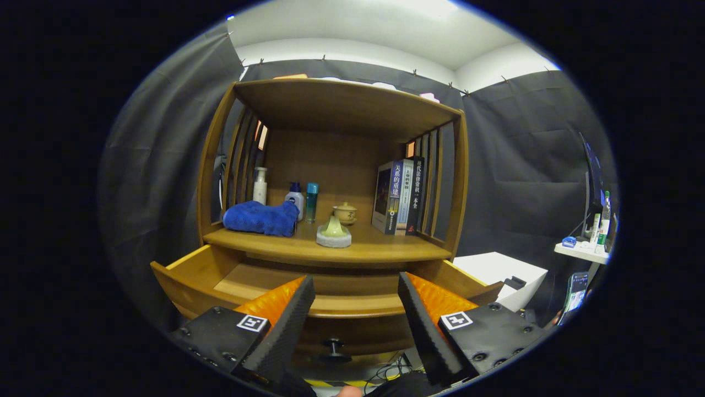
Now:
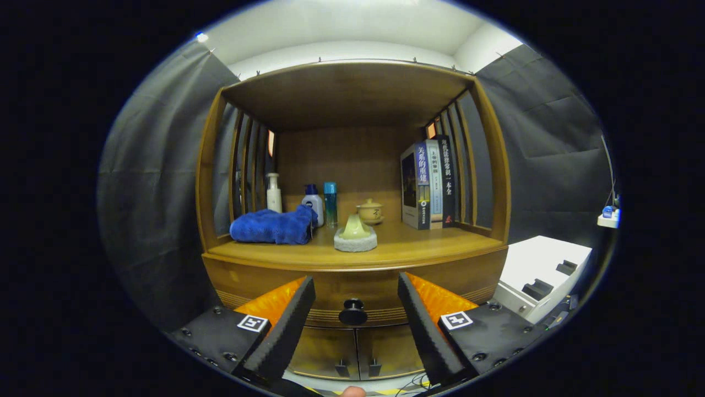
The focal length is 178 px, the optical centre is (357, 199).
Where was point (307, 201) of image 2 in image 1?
[290, 197]
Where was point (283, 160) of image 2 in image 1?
[271, 155]
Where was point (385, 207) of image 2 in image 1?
[358, 211]
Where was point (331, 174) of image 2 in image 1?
[313, 174]
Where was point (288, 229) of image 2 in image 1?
[278, 223]
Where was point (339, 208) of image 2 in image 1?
[318, 207]
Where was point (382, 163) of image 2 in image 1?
[361, 171]
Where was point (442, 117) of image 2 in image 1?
[423, 139]
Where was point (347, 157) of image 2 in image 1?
[331, 162]
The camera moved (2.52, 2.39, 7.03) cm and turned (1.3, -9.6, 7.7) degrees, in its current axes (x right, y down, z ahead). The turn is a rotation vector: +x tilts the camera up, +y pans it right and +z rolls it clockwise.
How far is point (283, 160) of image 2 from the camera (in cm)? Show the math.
Same point in image 1: (271, 155)
Lens distortion: too large to triangulate
Depth ≈ 60.3 cm
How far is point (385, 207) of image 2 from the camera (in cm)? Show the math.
Same point in image 1: (358, 211)
Lens distortion: small
Corrected for the turn = (358, 211) rotated by (-1.3, 9.6, -7.7) degrees = (390, 213)
Shift in y = 213 - 207 = 6 px, too small to triangulate
Depth ≈ 60.0 cm
